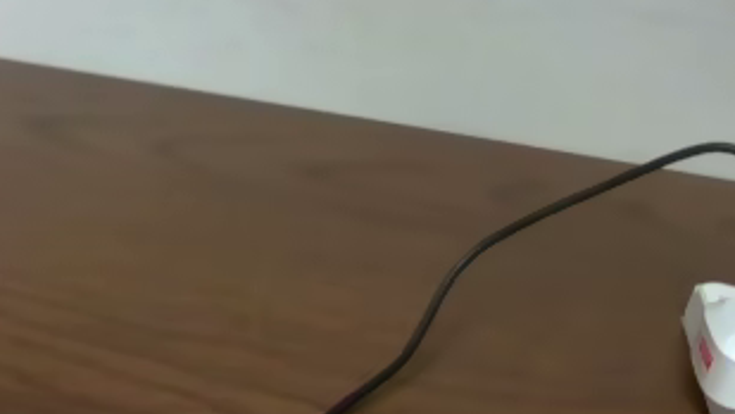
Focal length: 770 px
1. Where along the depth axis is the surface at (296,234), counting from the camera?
46.8 cm
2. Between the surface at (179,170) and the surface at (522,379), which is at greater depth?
the surface at (179,170)
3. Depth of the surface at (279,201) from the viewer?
50.3 cm
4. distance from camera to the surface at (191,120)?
60.4 cm
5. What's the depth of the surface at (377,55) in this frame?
61.0 cm
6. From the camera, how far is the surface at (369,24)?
60.0 cm
